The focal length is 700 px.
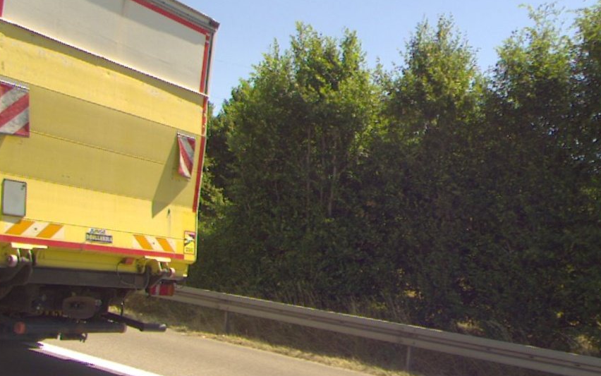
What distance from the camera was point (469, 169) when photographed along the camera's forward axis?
42.5 feet

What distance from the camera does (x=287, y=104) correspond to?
51.5 ft

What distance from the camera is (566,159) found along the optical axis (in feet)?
42.5

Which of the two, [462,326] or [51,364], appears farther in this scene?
[462,326]

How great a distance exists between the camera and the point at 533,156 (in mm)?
12570

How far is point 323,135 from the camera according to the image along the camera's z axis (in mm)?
15981

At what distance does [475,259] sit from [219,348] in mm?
5031

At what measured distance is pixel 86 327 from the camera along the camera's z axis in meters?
6.34

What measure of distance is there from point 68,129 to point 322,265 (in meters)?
9.45

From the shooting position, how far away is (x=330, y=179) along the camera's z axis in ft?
55.2

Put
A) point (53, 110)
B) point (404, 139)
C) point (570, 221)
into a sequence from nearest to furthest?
point (53, 110) < point (570, 221) < point (404, 139)

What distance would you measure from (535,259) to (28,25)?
354 inches

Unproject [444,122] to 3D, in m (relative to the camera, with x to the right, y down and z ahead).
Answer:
(2.78, -1.21, 13.32)

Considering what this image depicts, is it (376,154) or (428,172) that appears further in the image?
(376,154)

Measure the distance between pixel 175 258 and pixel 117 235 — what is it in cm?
69

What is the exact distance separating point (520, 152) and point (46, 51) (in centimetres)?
914

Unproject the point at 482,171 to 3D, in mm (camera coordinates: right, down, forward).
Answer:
(3442, -314, 12956)

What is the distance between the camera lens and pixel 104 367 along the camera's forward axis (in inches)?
352

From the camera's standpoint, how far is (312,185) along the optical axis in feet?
53.0

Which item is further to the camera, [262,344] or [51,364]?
[262,344]

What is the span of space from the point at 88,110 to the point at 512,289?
8773 millimetres

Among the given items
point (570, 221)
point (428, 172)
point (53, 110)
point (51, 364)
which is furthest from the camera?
point (428, 172)

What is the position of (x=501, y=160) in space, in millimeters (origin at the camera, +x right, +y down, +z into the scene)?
(3858, -531, 13144)
